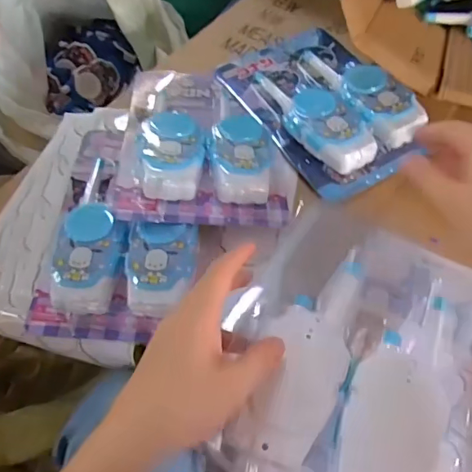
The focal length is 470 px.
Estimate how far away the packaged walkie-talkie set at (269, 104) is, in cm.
55.2
